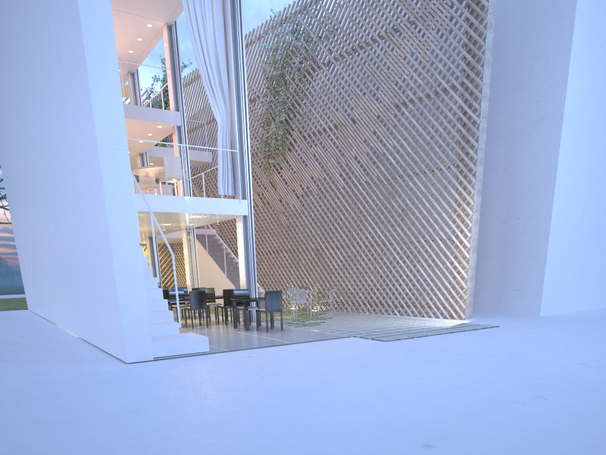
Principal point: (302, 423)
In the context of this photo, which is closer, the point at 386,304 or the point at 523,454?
the point at 523,454

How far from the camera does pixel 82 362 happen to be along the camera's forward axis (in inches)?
143

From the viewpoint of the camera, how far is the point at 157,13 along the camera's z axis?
6.15 m

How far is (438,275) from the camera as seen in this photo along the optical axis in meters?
5.84

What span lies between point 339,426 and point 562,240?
17.5 ft

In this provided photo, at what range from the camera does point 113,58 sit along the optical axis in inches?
119

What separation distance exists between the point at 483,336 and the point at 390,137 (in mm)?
3188

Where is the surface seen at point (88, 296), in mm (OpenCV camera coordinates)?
(-1868, -1104, 4239)

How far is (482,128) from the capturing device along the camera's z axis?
5.21 meters

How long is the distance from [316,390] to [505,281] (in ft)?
15.6

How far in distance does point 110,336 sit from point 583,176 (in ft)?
18.7

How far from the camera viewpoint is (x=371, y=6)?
5.78 meters

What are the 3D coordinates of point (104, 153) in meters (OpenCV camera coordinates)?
(-1.27, -1.73, 3.11)

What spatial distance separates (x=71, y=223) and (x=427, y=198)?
16.3 feet

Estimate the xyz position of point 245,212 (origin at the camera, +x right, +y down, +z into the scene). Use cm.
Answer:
(-67, -245, 566)

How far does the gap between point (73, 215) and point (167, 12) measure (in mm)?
3930

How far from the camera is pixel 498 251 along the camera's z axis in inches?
247

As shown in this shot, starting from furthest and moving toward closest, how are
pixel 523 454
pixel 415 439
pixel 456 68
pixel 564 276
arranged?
pixel 564 276 > pixel 456 68 > pixel 415 439 > pixel 523 454

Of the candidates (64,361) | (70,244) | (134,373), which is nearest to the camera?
(134,373)

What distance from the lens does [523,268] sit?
6036mm

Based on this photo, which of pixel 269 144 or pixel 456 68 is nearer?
pixel 456 68

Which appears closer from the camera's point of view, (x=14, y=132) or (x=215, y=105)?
(x=215, y=105)

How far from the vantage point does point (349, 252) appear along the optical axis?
687cm
